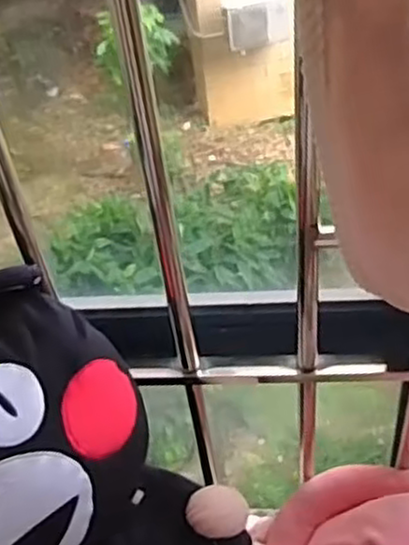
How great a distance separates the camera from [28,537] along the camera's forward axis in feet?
1.768

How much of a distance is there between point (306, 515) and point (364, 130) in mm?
530

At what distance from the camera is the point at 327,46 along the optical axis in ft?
1.241

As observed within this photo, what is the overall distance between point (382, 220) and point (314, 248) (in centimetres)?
14.0

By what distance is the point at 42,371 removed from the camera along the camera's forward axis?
56.6 cm

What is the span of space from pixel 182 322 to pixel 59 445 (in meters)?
0.152

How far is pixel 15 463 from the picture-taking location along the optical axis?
1.763ft

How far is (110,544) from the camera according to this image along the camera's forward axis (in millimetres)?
630

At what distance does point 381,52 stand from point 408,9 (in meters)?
0.022

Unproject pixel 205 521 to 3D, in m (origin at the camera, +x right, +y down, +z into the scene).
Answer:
(0.001, 0.234, 0.670)

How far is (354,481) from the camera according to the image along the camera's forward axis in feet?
2.609

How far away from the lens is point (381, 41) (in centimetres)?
34.6

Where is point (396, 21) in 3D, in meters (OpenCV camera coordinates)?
(0.089, -0.116, 0.339)

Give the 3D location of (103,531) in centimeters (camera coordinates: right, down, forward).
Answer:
(-8.8, 22.7, 62.9)

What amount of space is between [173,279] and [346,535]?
347 millimetres

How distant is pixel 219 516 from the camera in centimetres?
67.5

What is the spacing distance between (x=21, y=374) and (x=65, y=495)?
99 millimetres

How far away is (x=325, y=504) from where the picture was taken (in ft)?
2.598
